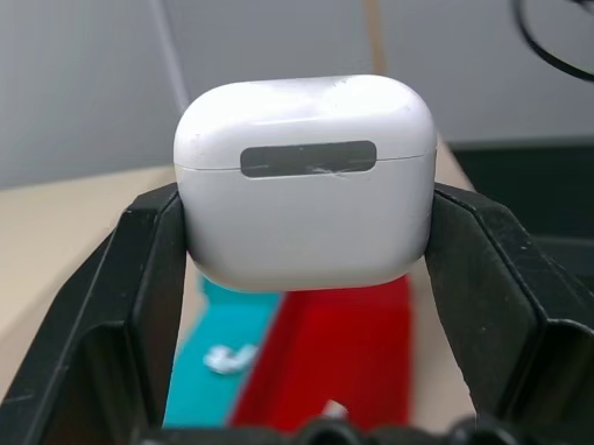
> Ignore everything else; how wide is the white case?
Something like 49mm.
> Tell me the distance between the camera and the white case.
Its depth is about 85mm.
